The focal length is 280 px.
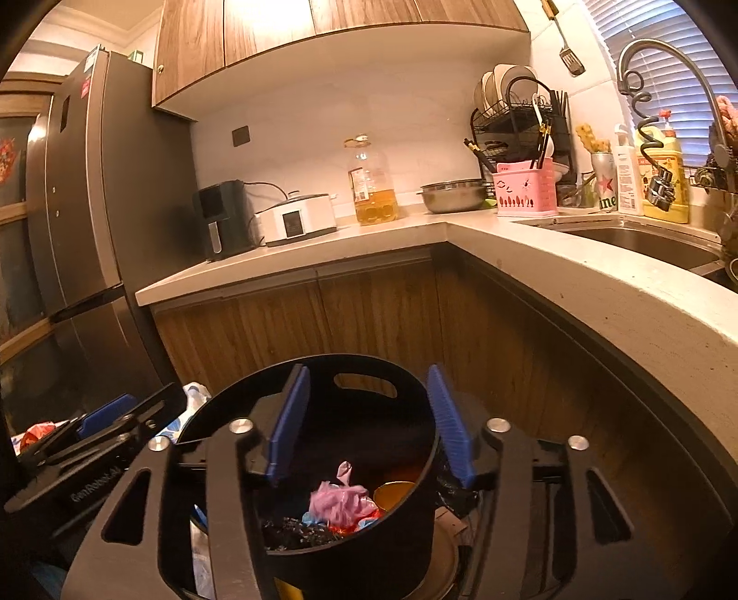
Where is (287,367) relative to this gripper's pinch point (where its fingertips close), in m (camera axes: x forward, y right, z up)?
(0.178, -0.091, -0.036)

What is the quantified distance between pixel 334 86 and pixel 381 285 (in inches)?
38.65

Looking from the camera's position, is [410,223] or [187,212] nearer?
[410,223]

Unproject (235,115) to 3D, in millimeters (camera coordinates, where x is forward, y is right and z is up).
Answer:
(1039, -633, 895)

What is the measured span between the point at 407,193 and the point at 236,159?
2.658 feet

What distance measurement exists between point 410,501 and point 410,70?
1.44 metres

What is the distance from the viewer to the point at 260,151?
1104 millimetres

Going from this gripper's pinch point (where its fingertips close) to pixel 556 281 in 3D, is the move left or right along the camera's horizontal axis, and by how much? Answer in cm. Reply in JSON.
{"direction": "right", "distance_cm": 17.1}

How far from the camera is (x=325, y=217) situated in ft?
3.13

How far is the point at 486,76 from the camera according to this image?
729 millimetres

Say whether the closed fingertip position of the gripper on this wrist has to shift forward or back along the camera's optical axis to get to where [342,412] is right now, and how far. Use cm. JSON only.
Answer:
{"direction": "forward", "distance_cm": 19.1}

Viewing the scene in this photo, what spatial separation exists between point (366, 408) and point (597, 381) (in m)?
0.25

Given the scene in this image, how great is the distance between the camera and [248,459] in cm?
6.4

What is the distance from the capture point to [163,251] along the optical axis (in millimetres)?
890

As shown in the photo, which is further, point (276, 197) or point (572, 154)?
point (276, 197)

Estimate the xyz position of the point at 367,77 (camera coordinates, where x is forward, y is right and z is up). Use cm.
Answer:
(98.4, 0.0, 100.3)

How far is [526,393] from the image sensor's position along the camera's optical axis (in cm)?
36.7

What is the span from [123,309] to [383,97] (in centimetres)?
130.6

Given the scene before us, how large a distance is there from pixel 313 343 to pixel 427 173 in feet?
2.83

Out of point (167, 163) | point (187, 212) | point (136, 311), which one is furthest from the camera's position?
point (187, 212)

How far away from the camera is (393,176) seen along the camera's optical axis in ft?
3.73

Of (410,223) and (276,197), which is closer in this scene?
(410,223)

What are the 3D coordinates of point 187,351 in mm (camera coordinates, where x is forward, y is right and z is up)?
(807, -598, -161)

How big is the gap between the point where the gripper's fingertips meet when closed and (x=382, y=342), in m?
0.65

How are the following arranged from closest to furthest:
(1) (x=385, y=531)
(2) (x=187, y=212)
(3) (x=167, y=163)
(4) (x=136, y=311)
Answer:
(1) (x=385, y=531), (4) (x=136, y=311), (3) (x=167, y=163), (2) (x=187, y=212)

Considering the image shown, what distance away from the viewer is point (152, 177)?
806mm

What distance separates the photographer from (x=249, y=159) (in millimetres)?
1113
